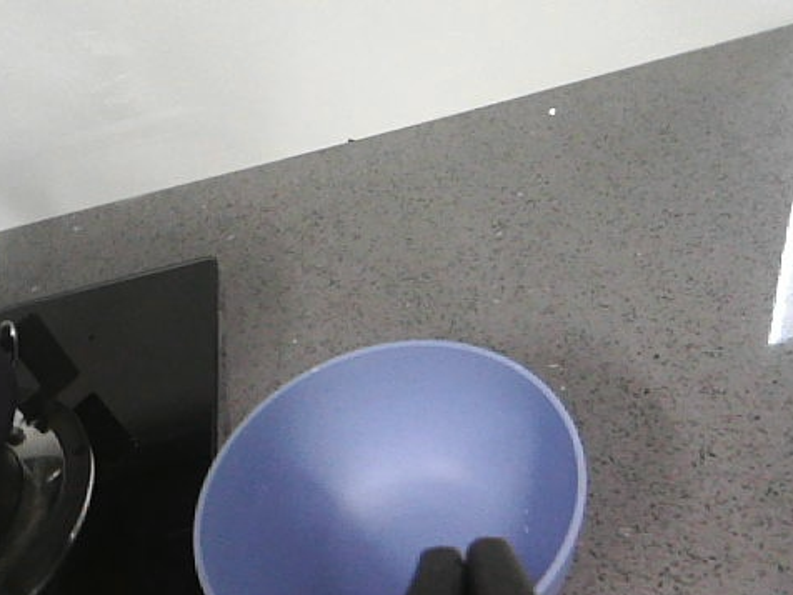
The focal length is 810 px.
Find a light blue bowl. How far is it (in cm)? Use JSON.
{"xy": [403, 449], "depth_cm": 38.5}
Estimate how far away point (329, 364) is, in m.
0.358
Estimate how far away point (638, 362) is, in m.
0.429
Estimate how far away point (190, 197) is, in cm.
59.3
